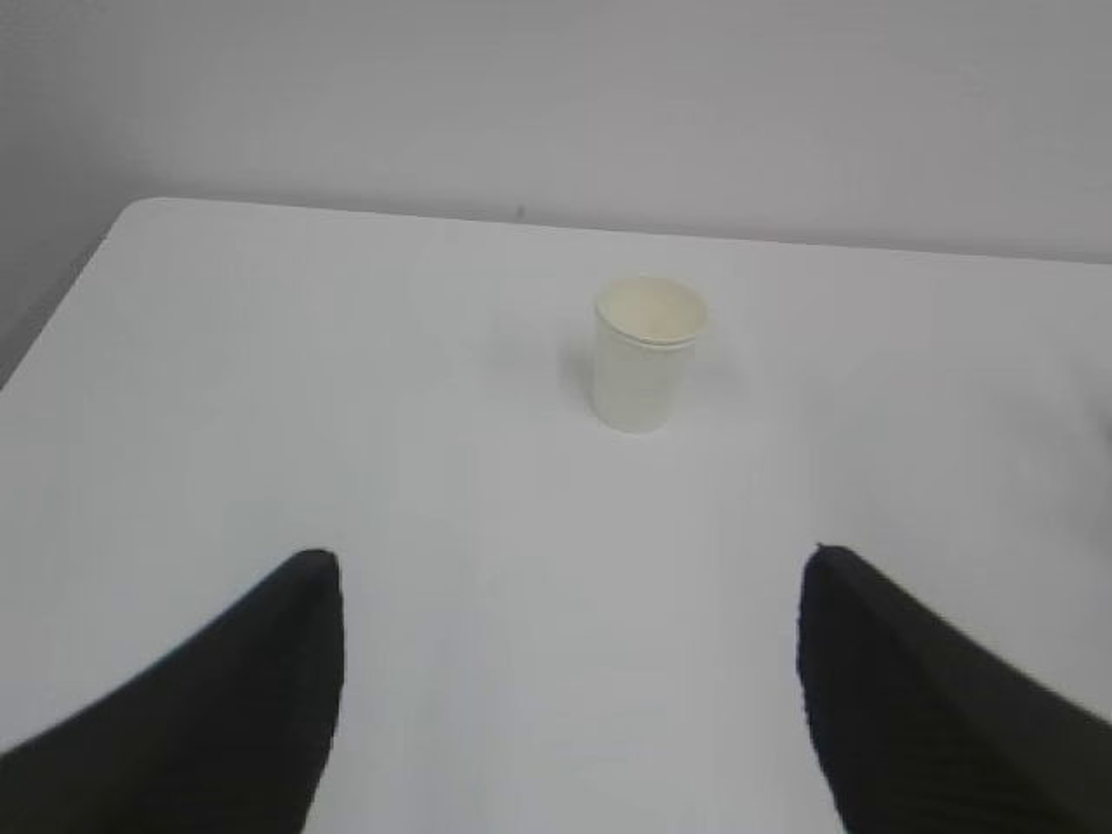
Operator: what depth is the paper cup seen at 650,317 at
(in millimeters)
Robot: 548 mm
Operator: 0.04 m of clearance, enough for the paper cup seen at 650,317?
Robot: no
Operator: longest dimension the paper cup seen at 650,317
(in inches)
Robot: 4.0 in
